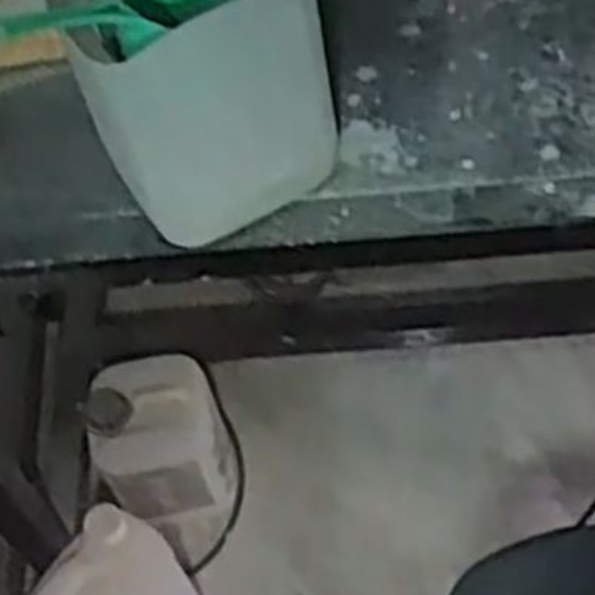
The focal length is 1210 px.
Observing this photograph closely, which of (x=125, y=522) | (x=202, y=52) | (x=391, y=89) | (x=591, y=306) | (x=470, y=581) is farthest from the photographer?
(x=591, y=306)

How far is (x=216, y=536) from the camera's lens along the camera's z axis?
1481 mm

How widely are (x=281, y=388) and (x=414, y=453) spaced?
0.185 m

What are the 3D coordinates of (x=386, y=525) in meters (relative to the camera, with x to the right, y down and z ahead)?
(0.111, 0.284, 1.495)

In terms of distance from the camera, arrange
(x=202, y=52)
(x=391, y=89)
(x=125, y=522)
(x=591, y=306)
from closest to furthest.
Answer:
(x=202, y=52) → (x=391, y=89) → (x=125, y=522) → (x=591, y=306)

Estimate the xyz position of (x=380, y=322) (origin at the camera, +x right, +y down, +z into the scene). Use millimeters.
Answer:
(95, 29, 1381)

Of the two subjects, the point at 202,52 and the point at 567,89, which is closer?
the point at 202,52

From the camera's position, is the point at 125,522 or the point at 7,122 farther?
the point at 125,522

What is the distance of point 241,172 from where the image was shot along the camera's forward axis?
803mm

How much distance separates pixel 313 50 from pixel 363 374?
79.5 centimetres

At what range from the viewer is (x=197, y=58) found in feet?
2.384

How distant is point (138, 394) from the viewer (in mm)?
1356

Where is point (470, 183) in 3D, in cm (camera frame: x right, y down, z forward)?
(11.9, -7.9, 82.9)

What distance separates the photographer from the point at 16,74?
36.12 inches

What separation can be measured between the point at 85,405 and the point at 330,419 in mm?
314

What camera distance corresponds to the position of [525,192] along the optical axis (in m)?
0.818

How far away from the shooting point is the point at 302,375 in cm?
151.5

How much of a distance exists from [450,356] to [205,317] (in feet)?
1.083

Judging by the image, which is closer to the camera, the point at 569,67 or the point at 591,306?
the point at 569,67

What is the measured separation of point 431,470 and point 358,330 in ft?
0.726

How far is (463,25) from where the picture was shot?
2.994 feet

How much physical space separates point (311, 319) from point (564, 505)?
1.285 feet

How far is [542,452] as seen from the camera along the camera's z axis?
1.468m
